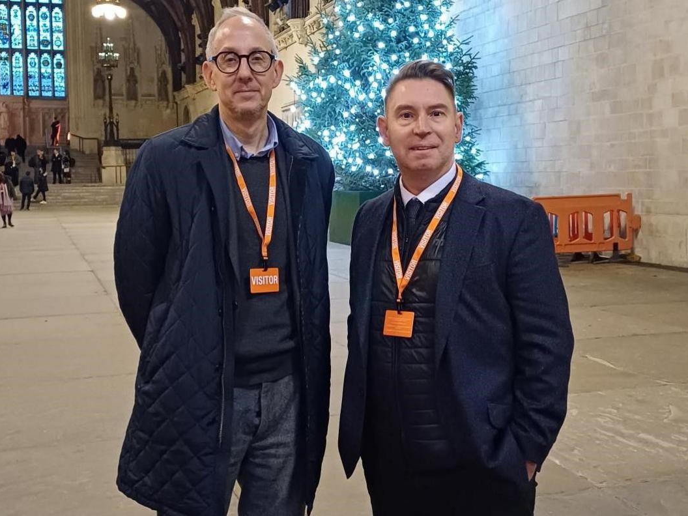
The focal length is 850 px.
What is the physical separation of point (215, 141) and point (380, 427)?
2.96 feet

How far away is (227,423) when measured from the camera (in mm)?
2276

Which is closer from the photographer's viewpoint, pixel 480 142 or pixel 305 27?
pixel 480 142

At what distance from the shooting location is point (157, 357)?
2.26 meters

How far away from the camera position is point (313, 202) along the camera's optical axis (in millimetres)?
2452

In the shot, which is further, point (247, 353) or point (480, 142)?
point (480, 142)

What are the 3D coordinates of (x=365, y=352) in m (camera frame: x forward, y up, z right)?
(2.25, -0.25, 0.06)

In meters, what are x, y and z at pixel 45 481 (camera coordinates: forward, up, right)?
(3.79, -0.99, -1.33)

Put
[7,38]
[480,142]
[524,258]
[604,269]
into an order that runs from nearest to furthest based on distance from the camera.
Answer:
1. [524,258]
2. [604,269]
3. [480,142]
4. [7,38]

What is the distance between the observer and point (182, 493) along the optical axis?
7.38 feet

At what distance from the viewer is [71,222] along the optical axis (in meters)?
23.9

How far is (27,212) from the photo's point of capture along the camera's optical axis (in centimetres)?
2960

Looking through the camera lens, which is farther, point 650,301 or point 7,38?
point 7,38

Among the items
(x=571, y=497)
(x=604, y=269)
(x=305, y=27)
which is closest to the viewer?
(x=571, y=497)

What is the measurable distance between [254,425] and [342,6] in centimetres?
1344

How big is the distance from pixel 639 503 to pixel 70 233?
17.8 meters

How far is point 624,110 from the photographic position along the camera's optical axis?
12.1 meters

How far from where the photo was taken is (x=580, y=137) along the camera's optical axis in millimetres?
13100

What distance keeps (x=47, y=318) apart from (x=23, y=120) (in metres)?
38.4

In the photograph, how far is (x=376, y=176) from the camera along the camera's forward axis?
1472 cm

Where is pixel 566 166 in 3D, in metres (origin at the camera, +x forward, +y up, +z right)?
(13.55, 1.46, 3.55)

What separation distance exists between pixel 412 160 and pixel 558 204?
401 inches

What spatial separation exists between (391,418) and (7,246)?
51.2 feet
